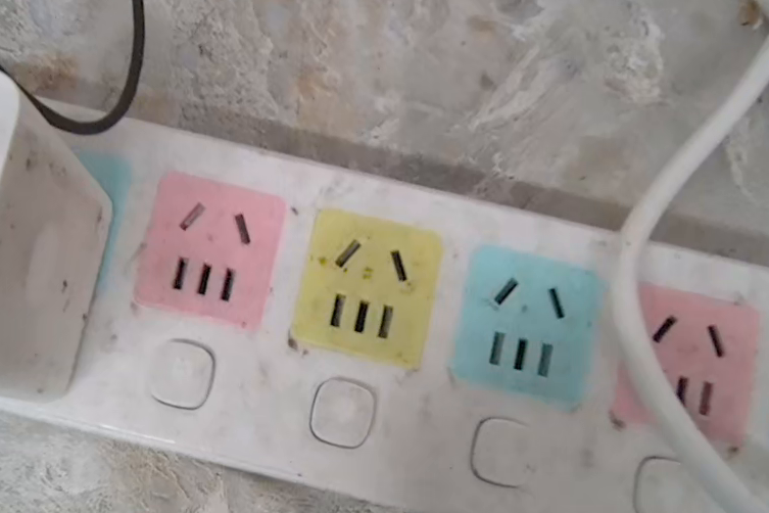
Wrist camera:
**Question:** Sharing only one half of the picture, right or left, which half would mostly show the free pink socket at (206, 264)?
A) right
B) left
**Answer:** B

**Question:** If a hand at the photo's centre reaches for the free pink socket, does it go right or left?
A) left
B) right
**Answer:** A

